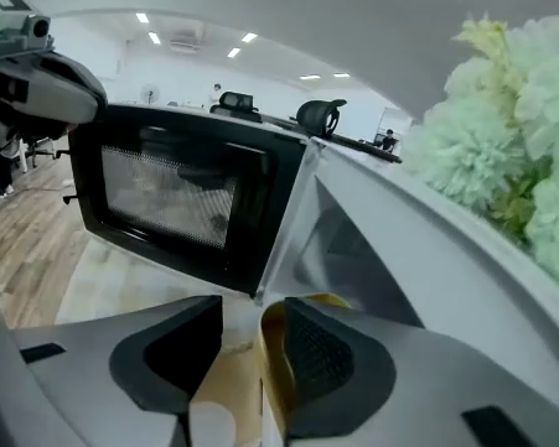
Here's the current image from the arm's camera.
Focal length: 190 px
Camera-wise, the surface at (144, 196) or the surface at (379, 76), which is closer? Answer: The surface at (144, 196).
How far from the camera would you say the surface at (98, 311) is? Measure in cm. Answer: 18.3 centimeters.
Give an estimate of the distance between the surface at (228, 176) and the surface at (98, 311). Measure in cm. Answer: 26.9 centimeters.
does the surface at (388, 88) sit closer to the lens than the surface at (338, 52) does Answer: Nope.
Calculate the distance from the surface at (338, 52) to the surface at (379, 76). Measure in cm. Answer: 105.9 centimeters.
